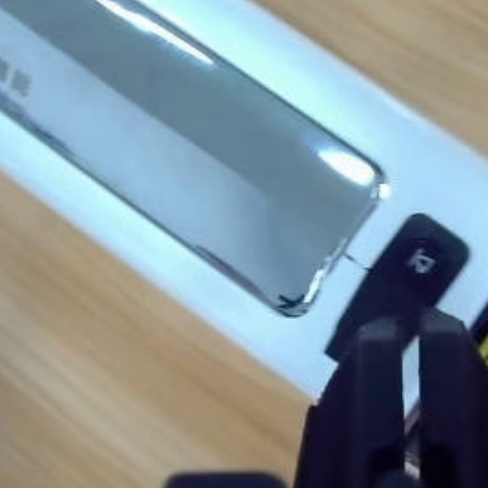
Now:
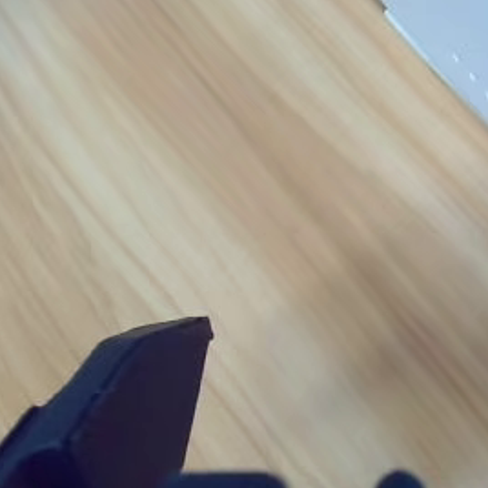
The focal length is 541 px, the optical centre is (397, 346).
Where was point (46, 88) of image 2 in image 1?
[78, 397]
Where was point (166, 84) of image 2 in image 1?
[152, 375]
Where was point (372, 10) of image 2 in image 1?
hidden
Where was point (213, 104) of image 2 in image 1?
[186, 381]
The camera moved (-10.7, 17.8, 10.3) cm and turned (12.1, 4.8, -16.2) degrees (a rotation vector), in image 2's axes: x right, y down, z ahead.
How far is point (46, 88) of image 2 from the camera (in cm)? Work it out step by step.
In image 1: (78, 397)
Lens distortion: small
Without the rotation = (78, 397) rotated by (-12.1, -4.8, 16.2) degrees = (-14, 413)
Parallax in y = 413 − 88 = 325 px
Pixels from centre = 413 − 346 = 67 px
Depth = (focal length × move down − pixels from centre × move ahead) / parallax = (541 × 17.8 − 67 × 10.3) / 325 = (9629.8 − 690.1) / 325 = 8939.7 / 325 = 27.5 cm
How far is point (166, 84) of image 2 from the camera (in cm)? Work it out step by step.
In image 1: (152, 375)
Lens distortion: small
Without the rotation = (152, 375) rotated by (-12.1, -4.8, 16.2) degrees = (75, 413)
Parallax in y = 413 − 84 = 329 px
Pixels from centre = 413 − 346 = 67 px
Depth = (focal length × move down − pixels from centre × move ahead) / parallax = (541 × 17.8 − 67 × 10.3) / 329 = (9629.8 − 690.1) / 329 = 8939.7 / 329 = 27.2 cm
